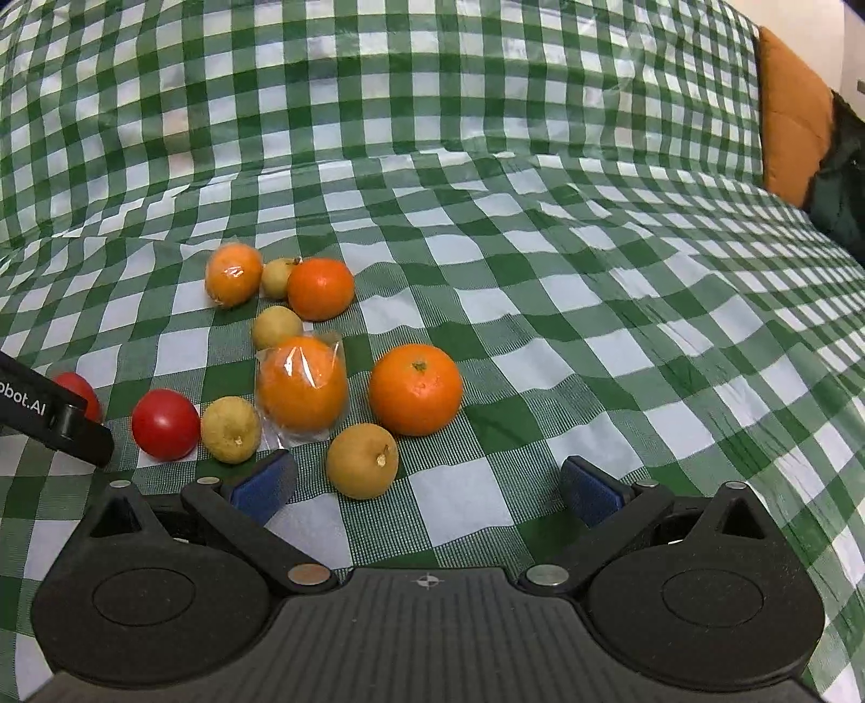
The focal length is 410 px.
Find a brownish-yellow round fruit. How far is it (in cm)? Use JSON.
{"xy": [361, 462], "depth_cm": 13.4}
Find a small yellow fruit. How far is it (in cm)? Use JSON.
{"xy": [230, 420], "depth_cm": 14.2}
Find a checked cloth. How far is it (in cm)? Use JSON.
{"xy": [536, 191], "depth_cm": 36.0}
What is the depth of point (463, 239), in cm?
28.3
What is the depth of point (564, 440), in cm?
16.0
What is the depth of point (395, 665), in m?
0.039
